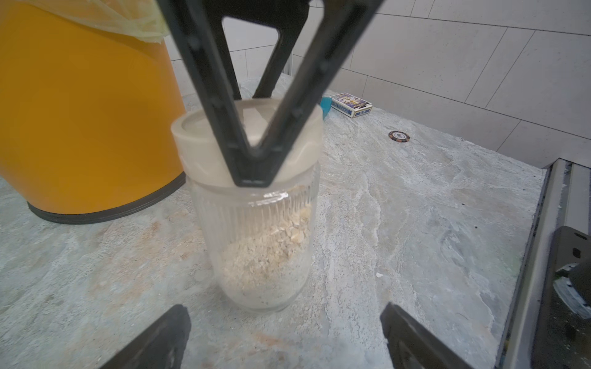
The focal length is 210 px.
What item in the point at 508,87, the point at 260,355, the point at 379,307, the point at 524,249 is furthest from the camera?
the point at 508,87

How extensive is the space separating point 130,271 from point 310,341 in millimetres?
189

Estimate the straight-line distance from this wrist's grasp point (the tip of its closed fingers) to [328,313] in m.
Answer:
0.12

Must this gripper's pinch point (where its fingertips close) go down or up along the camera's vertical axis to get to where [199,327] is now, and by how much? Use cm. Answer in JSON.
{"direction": "down", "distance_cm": 5.8}

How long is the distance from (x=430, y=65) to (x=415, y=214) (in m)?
0.37

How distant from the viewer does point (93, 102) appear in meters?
0.19

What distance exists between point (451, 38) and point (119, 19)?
554 millimetres

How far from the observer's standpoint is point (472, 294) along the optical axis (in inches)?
8.15

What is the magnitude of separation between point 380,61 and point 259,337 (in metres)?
0.61

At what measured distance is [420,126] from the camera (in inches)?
18.00

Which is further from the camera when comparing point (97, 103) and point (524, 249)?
point (524, 249)

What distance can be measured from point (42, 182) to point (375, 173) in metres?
0.41

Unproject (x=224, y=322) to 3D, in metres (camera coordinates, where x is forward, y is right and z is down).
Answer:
(0.182, -0.055, 0.106)

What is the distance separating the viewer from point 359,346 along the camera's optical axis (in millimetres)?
173

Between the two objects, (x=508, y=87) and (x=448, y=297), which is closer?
(x=448, y=297)

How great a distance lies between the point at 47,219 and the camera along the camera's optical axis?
24.6 cm

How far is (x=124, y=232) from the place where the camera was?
0.24 meters

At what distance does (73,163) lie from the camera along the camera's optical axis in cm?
20.7

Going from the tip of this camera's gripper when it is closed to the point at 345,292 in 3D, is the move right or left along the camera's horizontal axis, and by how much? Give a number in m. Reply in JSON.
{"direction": "right", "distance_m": 0.057}

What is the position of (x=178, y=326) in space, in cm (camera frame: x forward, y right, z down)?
(8.2, -4.3, 5.0)

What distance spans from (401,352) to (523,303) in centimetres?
22.7

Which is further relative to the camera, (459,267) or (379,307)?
(459,267)

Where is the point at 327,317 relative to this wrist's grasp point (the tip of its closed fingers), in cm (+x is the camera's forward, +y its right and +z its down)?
(9.2, 3.6, 5.6)

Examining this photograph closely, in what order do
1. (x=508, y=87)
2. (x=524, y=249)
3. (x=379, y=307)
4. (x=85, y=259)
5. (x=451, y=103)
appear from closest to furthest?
(x=379, y=307) → (x=85, y=259) → (x=524, y=249) → (x=508, y=87) → (x=451, y=103)

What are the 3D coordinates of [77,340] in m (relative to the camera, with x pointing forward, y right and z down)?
(0.170, -0.174, 0.114)

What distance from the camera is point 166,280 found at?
0.677 feet

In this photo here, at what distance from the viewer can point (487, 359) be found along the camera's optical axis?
171mm
